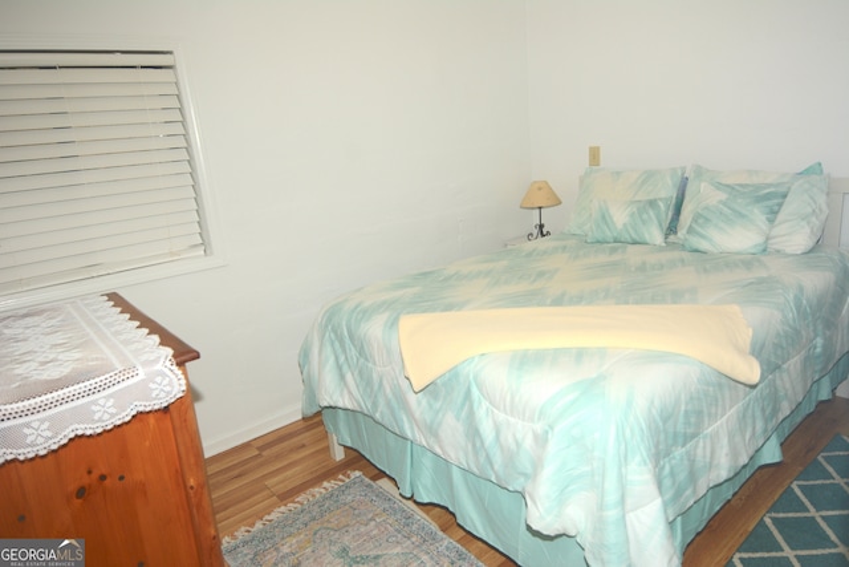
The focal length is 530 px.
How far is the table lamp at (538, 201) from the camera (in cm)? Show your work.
Endpoints: (548, 182), (528, 240)
True size ≈ 37.9 cm
Apparent size = √((548 - 528)² + (240 - 182)²) = 61 px
Distance from the camera = focal length × true size / apparent size = 530 × 37.9 / 61 = 329.3 cm
